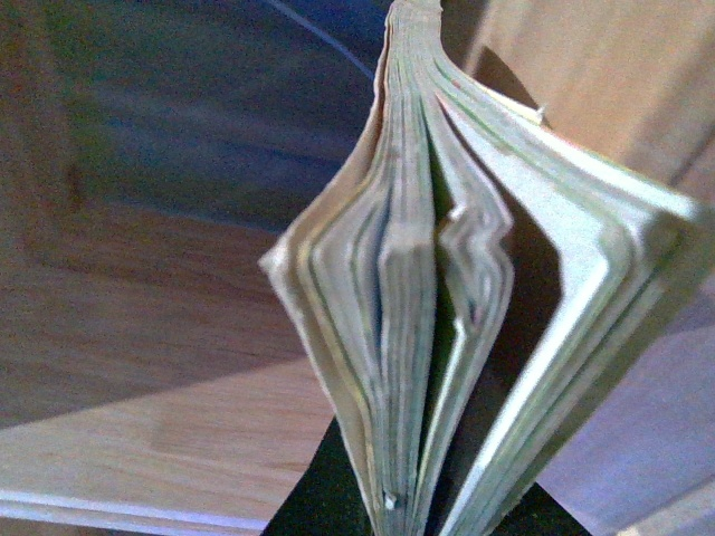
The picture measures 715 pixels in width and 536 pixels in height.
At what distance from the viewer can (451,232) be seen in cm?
6.0

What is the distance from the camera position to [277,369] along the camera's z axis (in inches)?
14.83

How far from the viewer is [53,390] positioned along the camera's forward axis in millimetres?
316

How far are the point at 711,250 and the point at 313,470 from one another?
0.07 meters

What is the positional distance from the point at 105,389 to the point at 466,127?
1.122 ft

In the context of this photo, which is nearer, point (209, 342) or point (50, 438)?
point (50, 438)

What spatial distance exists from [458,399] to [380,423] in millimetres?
12

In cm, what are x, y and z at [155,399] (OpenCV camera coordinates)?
(-15.0, 9.4, 32.9)

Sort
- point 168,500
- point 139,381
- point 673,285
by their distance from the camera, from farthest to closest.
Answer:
point 139,381, point 168,500, point 673,285

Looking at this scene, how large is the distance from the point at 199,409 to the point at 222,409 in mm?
17

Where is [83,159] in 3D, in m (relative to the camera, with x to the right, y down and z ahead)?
(-0.285, -0.119, 0.458)

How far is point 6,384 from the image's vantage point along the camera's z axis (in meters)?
0.31

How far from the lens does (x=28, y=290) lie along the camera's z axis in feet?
1.24

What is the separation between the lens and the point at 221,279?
1.460 ft

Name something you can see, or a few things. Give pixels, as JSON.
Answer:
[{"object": "thin white paperback", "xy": [402, 290]}]

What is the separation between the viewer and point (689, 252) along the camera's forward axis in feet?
0.21

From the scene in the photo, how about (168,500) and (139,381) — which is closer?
(168,500)

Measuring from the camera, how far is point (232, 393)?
0.35 metres
